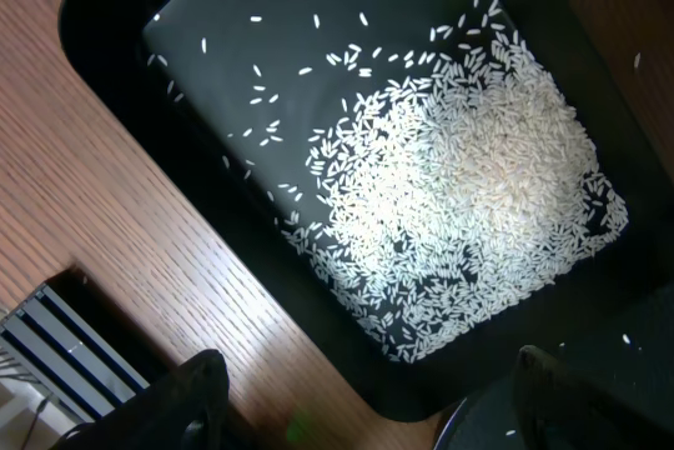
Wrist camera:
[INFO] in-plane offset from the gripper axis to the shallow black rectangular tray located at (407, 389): right: 0.024 metres; down: 0.126 metres
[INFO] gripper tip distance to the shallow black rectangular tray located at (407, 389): 0.167 metres
